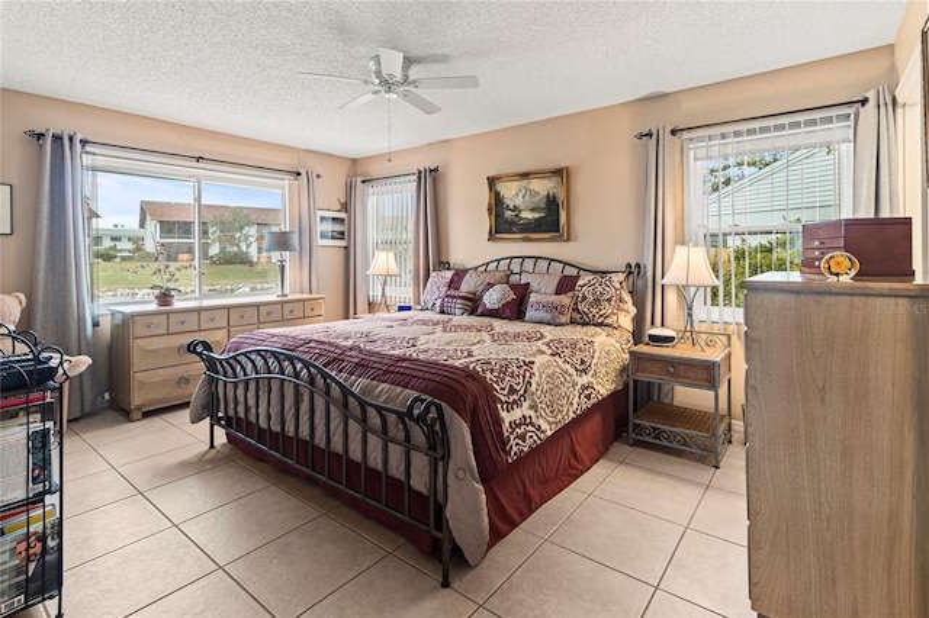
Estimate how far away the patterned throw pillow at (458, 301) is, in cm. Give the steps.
Endpoints: (438, 302), (475, 302)
Physical size ≈ 32.3 cm
Apparent size = 475 - 438 = 37 px
Focal length ≈ 470 px
Depth = focal length · physical size / apparent size = 470 · 32.3 / 37 = 410.3 cm
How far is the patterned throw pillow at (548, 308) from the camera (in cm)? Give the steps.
Endpoints: (525, 308), (572, 308)
Physical size ≈ 35.4 cm
Apparent size = 572 - 525 = 47 px
Depth = focal length · physical size / apparent size = 470 · 35.4 / 47 = 354.0 cm
